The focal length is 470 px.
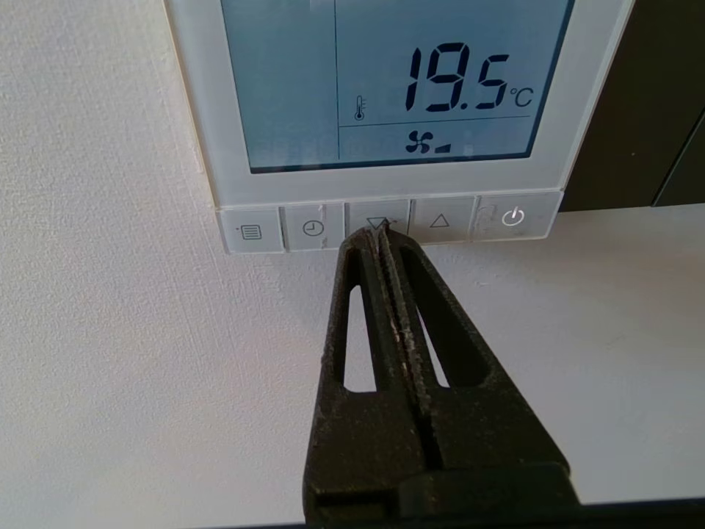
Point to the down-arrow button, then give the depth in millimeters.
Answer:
(377,219), 120 millimeters

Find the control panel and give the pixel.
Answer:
(387, 111)

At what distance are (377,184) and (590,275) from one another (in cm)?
9.5

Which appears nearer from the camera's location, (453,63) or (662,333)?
(453,63)

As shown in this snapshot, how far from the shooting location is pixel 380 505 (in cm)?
6.7

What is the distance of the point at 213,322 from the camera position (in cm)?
16.4

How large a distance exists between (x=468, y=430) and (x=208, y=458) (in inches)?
7.01

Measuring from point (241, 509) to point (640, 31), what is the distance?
0.865 ft

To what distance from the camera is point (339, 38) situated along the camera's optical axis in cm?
9.1

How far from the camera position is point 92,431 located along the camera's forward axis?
19.5 cm

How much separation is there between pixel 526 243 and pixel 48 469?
0.230 meters

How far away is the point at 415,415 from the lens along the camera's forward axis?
81 mm

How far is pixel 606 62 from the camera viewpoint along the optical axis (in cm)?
10.0

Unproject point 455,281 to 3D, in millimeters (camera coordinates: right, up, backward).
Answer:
(34, -6, -162)

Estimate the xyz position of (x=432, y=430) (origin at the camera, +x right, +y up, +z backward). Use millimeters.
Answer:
(12, -26, -76)

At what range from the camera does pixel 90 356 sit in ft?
0.549

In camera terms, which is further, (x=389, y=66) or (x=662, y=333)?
(x=662, y=333)

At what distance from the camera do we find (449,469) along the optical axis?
0.223ft
